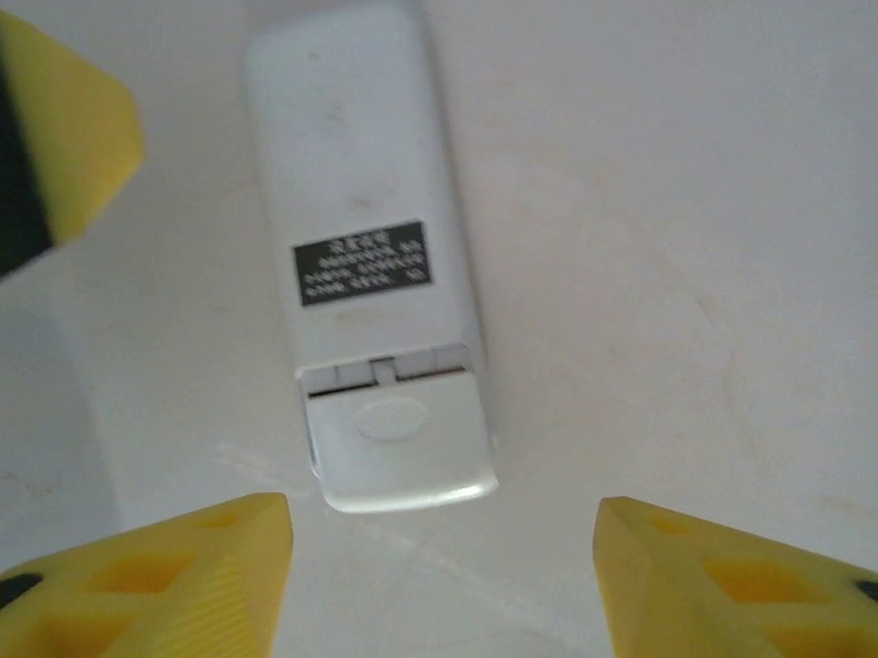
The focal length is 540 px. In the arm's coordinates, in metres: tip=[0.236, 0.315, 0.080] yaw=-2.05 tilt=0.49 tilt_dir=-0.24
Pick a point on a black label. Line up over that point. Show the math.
Black label: pixel (382, 259)
Going straight down, the gripper lands at: (465, 457)
Error right in the picture ≈ -0.023 m
Error up in the picture ≈ 0.052 m
Picture right, in the arm's axes = (cos(yaw), sin(yaw)) = (cos(-2.05), sin(-2.05)) = (-0.461, -0.887)
Picture up, in the arm's axes = (-sin(yaw), cos(yaw)) = (0.887, -0.461)
Move = error right * picture right + error up * picture up = -0.023 * (-0.461, -0.887) + 0.052 * (0.887, -0.461) = (0.057, -0.004) m
New position = tip + move = (0.236, 0.315) + (0.057, -0.004) = (0.293, 0.311) m
Distance to move = sqrt(0.057^2 + (-0.004)^2) = 0.057 m
Already lined up (within 0.02 m)? 0.057 >= 0.02, so no
